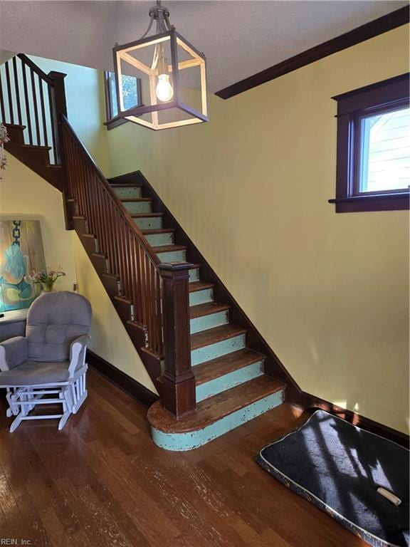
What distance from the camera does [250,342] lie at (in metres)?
3.24

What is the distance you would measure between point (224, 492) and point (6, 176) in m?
3.49

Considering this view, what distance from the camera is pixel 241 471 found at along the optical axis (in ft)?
7.04

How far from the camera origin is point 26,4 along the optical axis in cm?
174

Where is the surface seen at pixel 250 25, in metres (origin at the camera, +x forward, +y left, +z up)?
(2.00, -0.27, 1.48)

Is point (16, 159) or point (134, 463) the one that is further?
point (16, 159)

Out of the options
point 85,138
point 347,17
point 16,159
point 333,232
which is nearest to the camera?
point 347,17

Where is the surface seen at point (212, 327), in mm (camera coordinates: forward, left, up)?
(3316, -74, -538)

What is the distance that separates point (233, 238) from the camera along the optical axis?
10.8 feet

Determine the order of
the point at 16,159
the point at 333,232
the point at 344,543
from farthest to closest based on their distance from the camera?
the point at 16,159, the point at 333,232, the point at 344,543

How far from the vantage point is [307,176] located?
2.57 meters

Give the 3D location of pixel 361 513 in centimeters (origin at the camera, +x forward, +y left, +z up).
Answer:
(177, -83, -127)

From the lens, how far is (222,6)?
1.80 metres

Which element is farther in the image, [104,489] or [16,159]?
[16,159]

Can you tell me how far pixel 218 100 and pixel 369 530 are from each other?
11.2ft

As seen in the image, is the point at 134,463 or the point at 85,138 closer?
the point at 134,463

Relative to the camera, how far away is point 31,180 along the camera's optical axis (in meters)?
3.64

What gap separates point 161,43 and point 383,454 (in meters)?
2.59

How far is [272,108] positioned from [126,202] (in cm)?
212

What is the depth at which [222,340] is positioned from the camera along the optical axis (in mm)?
3080

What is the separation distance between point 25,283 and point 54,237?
0.59 meters

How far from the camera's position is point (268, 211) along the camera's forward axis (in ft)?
9.48

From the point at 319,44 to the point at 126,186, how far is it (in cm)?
278
